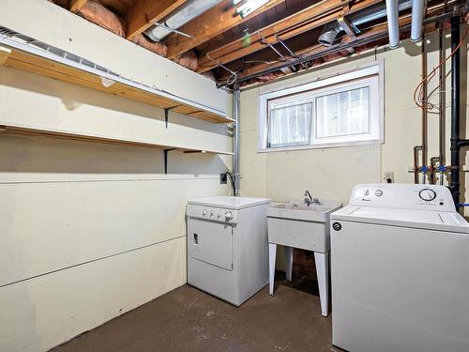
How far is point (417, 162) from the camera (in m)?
1.885
